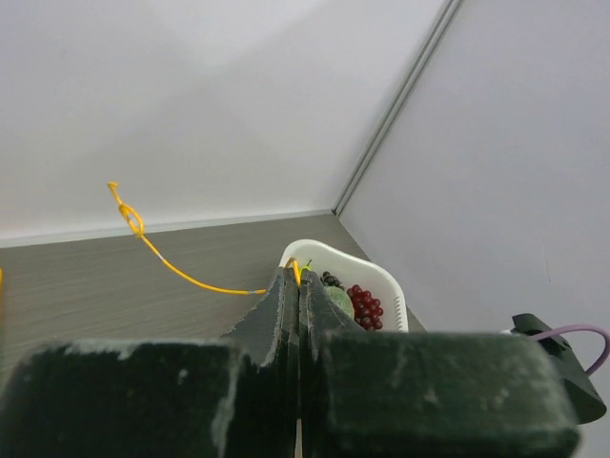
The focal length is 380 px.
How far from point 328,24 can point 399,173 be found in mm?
463

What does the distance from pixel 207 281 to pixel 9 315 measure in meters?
0.362

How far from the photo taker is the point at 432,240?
1.022 metres

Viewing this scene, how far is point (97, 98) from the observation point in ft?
2.128

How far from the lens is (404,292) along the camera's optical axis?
1.107 metres

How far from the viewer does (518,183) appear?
828mm

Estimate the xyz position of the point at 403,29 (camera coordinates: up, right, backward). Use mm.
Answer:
(488, 236, -897)

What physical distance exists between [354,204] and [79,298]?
32.66 inches

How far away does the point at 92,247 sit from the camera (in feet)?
2.639

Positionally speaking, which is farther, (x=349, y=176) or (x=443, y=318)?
(x=349, y=176)

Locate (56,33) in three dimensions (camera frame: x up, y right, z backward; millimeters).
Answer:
(296, -374, -555)

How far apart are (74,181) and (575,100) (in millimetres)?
1001

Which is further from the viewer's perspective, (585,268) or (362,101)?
(362,101)

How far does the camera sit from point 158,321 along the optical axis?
73.9 cm

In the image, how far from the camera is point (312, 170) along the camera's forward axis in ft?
3.598

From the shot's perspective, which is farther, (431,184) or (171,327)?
(431,184)

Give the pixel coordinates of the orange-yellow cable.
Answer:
(180, 275)

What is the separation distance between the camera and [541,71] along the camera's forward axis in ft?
2.526
